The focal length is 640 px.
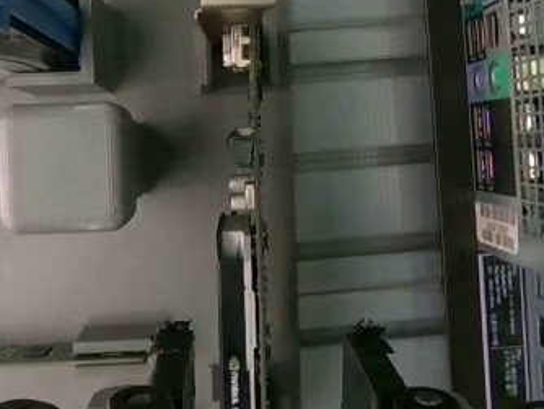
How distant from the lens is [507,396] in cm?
28.8

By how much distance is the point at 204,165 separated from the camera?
0.282 meters

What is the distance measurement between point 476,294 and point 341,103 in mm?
101

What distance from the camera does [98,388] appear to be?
0.282 m

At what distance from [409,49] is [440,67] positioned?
0.064 ft

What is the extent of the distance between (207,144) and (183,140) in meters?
0.011

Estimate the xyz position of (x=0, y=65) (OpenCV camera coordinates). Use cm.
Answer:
(-9.3, -4.7, 21.2)

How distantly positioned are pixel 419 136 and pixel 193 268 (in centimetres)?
11.7

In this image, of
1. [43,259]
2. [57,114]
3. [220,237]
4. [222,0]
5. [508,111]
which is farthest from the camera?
[43,259]

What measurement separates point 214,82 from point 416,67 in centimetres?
9.2

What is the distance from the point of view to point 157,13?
27.3cm

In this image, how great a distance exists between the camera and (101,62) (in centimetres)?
24.6

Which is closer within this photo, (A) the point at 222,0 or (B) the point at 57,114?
(B) the point at 57,114

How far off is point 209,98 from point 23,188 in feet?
0.493

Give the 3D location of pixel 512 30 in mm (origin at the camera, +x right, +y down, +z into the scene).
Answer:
(86, -63, 231)

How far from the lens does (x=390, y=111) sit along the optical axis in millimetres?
287

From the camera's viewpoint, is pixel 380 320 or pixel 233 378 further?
pixel 380 320

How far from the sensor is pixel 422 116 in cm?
28.8

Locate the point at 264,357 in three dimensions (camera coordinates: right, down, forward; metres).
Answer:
(-0.003, 0.049, 0.212)

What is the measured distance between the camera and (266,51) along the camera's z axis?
0.771 ft

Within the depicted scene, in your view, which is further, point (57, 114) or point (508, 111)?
point (508, 111)

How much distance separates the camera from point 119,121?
0.140 m

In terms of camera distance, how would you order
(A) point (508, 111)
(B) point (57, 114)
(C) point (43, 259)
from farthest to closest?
(C) point (43, 259)
(A) point (508, 111)
(B) point (57, 114)
